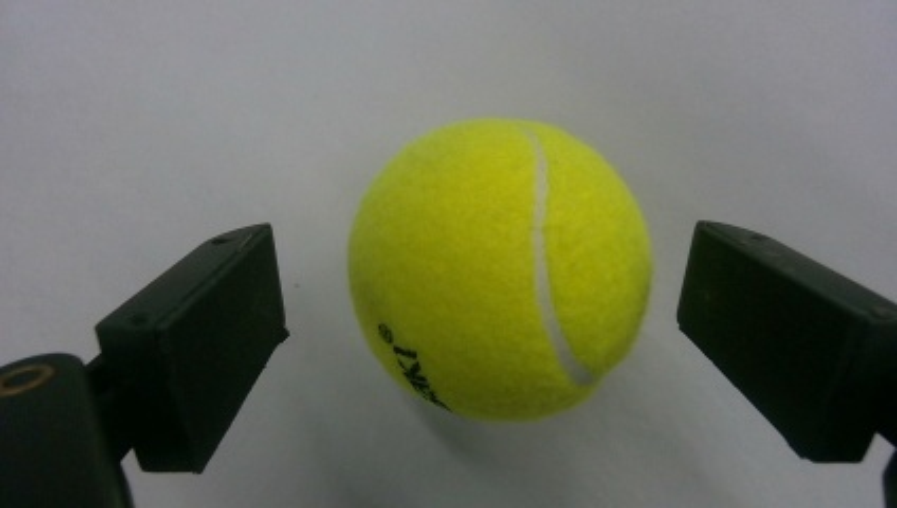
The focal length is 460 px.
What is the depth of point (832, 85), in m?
0.14
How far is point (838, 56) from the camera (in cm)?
14.5
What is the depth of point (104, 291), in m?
0.14
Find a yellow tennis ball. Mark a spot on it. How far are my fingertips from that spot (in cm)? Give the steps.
Where the fingertips would meet: pixel (484, 280), depth ≈ 11.2 cm
Yellow tennis ball: pixel (498, 263), depth ≈ 7.7 cm
Forward = object depth - fingertip depth = 7.7 - 11.2 = -3.5 cm
Right of the fingertips ≈ 0.0 cm
Down from the fingertips ≈ -0.5 cm
Distance = √(forward² + right² + down²) = √((-3.5)² + 0.0² + (-0.5)²) = 3.5 cm
